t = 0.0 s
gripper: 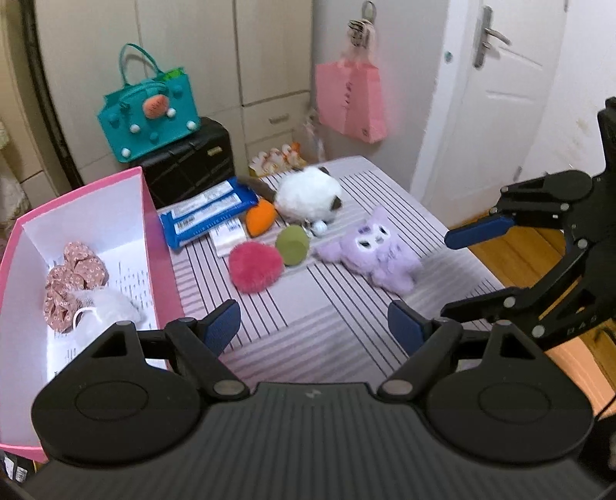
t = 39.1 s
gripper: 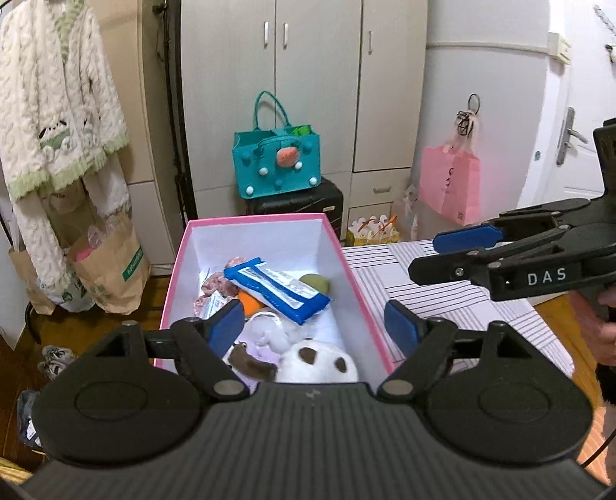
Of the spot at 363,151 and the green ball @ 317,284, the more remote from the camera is the spot at 363,151.
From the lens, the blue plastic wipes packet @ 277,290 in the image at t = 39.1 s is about 33.6 cm away.
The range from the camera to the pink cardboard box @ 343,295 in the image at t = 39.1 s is 33.6 cm.
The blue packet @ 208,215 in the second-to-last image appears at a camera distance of 32.7 cm.
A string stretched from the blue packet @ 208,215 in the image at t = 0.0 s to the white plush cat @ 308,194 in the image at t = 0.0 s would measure 12.2 cm.
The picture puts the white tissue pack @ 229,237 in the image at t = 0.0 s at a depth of 33.1 cm.
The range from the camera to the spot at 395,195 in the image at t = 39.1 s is 140.7 cm.
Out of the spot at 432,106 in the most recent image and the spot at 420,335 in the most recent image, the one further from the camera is the spot at 432,106 in the most recent image.
